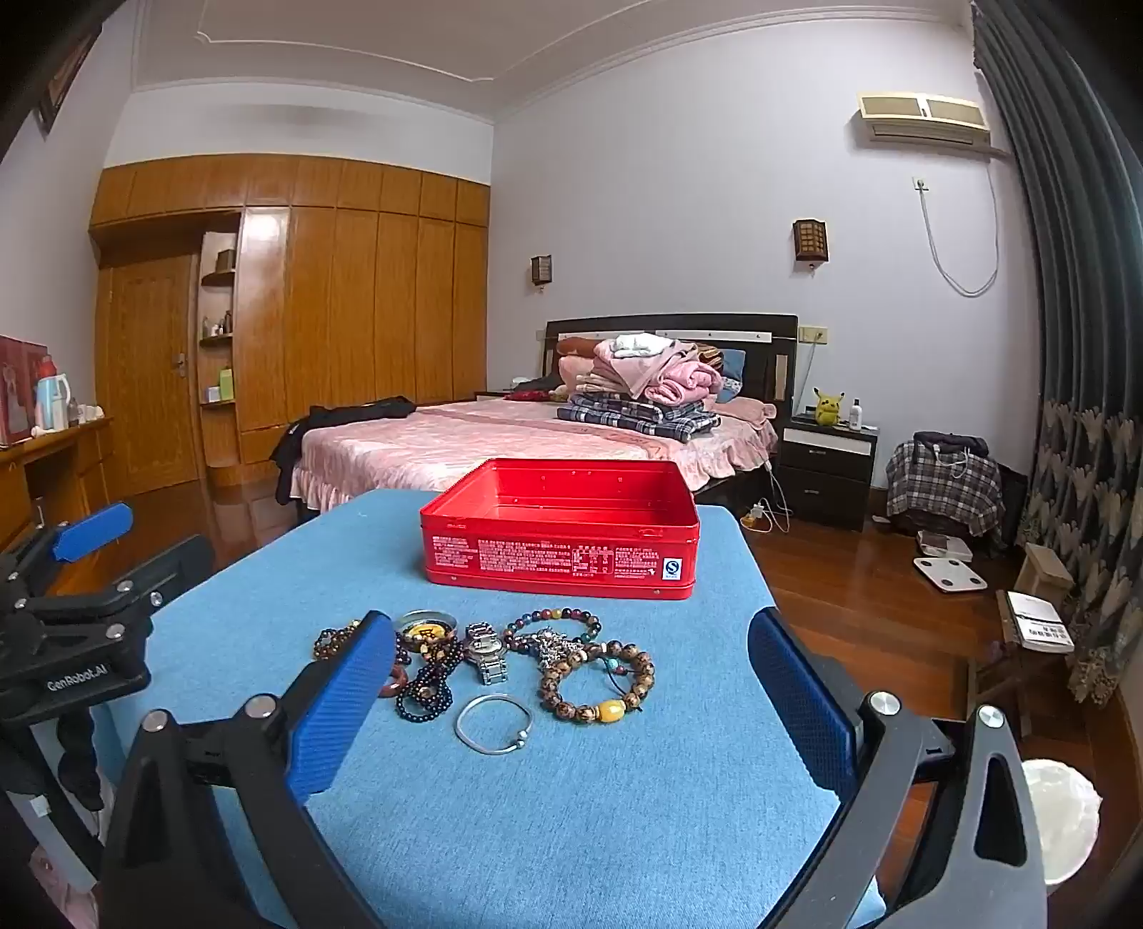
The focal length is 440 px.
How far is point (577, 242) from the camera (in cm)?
299.0
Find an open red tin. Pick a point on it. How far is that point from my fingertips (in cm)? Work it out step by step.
Where the fingertips would meet: pixel (575, 608), depth ≈ 12.9 cm
Open red tin: pixel (560, 544), depth ≈ 35.4 cm
Ahead = object depth - fingertip depth = 35.4 - 12.9 = 22.5 cm
Right of the fingertips ≈ -1.0 cm
Down from the fingertips ≈ 1.0 cm
Distance = √(ahead² + right² + down²) = √(22.5² + (-1.0)² + 1.0²) = 22.5 cm
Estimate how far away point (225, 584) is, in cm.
33.9
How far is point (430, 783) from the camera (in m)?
0.175
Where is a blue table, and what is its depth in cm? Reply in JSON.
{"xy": [572, 823], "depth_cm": 15.7}
